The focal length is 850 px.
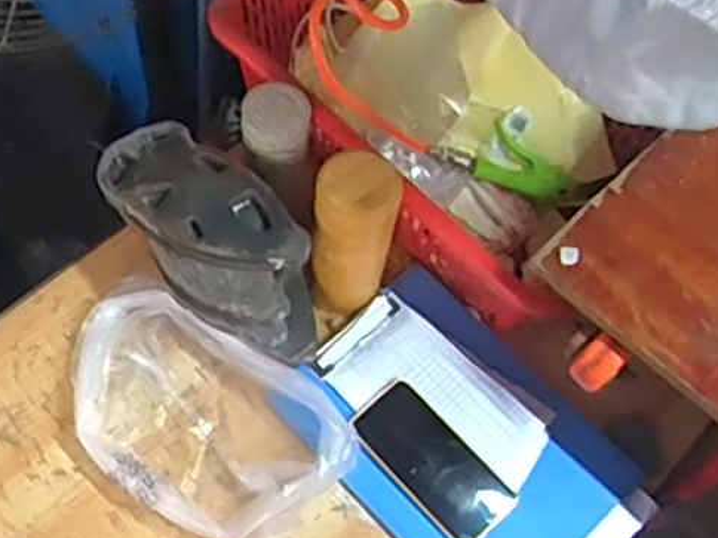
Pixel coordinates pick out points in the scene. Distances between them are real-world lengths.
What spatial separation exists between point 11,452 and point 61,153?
1163 mm

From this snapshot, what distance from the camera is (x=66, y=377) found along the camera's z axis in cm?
86.7

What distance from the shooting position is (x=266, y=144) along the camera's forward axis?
2.707ft

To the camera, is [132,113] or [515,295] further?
[132,113]

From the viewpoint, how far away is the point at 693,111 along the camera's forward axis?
1.698 ft

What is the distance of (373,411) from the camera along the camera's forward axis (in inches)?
33.52

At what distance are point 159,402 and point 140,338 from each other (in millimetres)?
71

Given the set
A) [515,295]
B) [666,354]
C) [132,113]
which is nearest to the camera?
[666,354]

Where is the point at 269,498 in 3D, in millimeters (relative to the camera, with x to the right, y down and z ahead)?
(-80, 204, 754)

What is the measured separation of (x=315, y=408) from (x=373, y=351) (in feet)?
0.372

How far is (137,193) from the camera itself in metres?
0.794

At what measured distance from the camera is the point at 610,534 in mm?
841

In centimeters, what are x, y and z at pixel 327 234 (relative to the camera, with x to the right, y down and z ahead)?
(-3.0, -3.2, 80.2)

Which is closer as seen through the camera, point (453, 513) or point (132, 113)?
point (453, 513)

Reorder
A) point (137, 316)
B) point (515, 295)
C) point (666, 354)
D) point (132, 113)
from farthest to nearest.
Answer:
1. point (132, 113)
2. point (137, 316)
3. point (515, 295)
4. point (666, 354)

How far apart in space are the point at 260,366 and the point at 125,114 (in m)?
1.174

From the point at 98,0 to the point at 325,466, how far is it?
130.1 centimetres

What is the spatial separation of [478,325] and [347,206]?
231mm

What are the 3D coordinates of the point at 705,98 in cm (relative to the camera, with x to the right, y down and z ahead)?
(20.2, -9.9, 50.5)

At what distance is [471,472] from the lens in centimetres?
83.5

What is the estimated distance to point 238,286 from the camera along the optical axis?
77.7 centimetres

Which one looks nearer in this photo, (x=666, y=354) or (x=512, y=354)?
(x=666, y=354)

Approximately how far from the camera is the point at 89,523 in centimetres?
79.9
